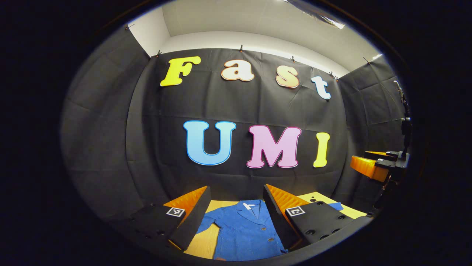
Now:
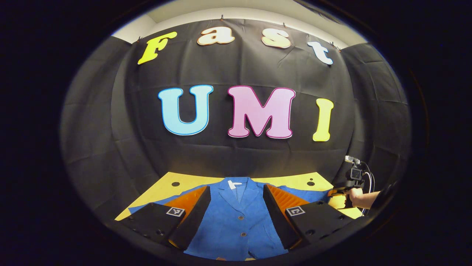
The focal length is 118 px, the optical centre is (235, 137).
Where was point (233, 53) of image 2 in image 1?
[253, 92]
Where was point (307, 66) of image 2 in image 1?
[310, 104]
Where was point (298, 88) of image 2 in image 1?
[303, 125]
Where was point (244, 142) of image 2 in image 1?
[259, 171]
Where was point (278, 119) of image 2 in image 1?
[287, 153]
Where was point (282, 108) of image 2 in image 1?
[291, 144]
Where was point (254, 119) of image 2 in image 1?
[269, 153]
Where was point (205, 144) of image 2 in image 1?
[225, 173]
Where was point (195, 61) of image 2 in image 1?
[220, 96]
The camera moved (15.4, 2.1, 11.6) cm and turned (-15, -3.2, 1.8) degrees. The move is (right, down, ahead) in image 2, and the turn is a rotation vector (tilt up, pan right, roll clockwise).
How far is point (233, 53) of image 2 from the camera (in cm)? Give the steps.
Same point in image 1: (253, 92)
Lens distortion: too large to triangulate
Depth: about 47.8 cm
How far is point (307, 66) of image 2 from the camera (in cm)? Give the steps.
Same point in image 1: (310, 104)
Lens distortion: too large to triangulate
Depth: about 46.3 cm
